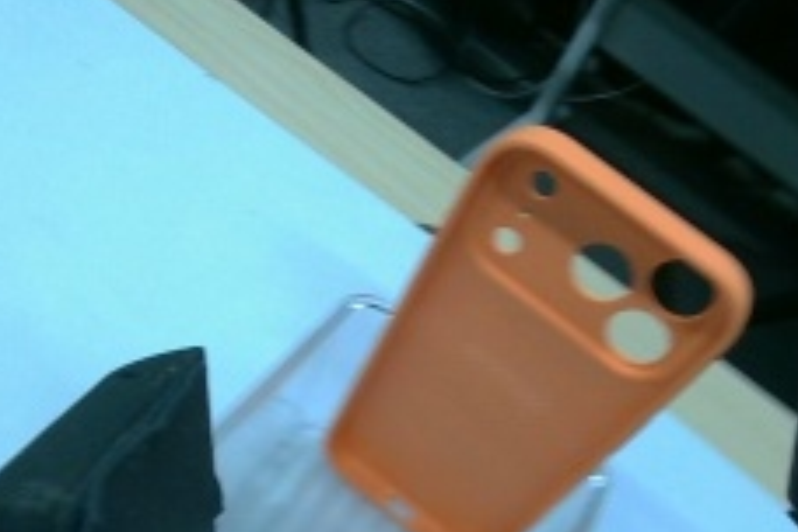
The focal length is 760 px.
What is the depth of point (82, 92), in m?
0.353
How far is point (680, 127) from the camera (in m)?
1.891
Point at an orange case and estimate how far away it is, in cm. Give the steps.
Location: (505, 386)
Edge pixels: (419, 280), (626, 436)
Apparent span = √((626 − 419)² + (436 − 280)²) = 259 px
Actual span ≈ 7.3 cm
Distance from the camera = focal length × actual span ÷ apparent span = 760 × 7.3 ÷ 259 = 21.4 cm
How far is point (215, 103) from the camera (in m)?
0.383
